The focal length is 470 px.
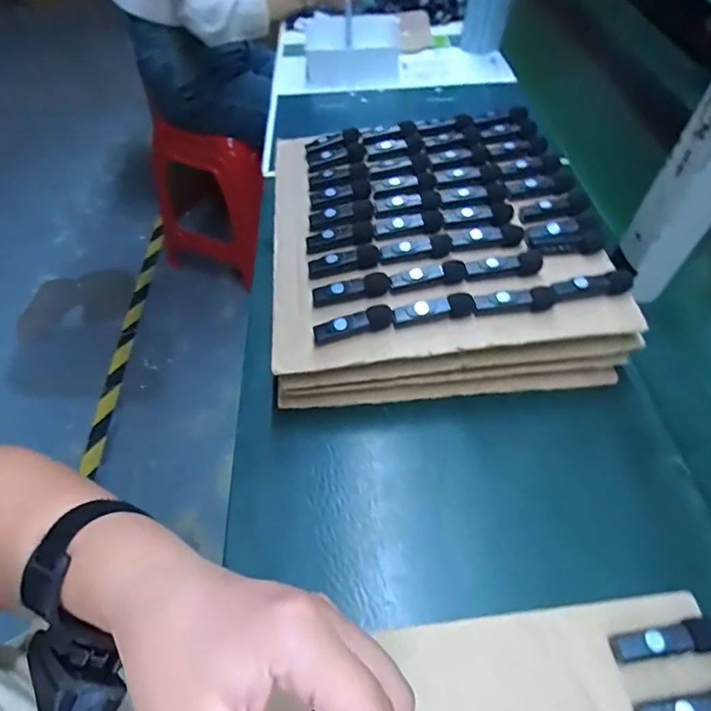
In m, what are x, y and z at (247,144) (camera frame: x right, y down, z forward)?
(-0.274, -0.534, 1.199)

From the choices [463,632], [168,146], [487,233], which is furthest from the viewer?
[168,146]

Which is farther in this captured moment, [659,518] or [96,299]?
[96,299]

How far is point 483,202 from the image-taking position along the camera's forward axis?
1.514 feet

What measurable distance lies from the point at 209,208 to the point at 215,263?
0.305m

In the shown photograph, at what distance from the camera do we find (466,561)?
34.4 centimetres

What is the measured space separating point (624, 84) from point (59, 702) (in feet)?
6.475

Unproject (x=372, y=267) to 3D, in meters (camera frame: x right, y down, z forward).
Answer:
(0.015, -0.079, 0.421)

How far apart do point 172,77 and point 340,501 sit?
108.1 cm

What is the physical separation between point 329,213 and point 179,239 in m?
1.160

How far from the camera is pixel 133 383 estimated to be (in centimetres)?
127.0

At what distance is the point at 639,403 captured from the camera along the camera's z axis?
0.409 m

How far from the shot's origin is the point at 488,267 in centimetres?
39.9

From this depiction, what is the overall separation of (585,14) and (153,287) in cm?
156.2

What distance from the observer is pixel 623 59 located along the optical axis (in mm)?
1502

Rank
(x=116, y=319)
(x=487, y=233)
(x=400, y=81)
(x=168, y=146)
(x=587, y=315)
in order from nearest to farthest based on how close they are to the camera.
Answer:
(x=587, y=315) < (x=487, y=233) < (x=400, y=81) < (x=168, y=146) < (x=116, y=319)

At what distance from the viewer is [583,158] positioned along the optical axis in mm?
1802

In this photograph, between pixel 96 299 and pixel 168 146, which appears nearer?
pixel 168 146

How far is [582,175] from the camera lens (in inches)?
72.44

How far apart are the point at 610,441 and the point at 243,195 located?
47.04 inches

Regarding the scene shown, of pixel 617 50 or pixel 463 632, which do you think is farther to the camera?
pixel 617 50

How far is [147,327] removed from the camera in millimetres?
1378

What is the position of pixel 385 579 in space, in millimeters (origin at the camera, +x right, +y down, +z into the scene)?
(21, 157, 331)
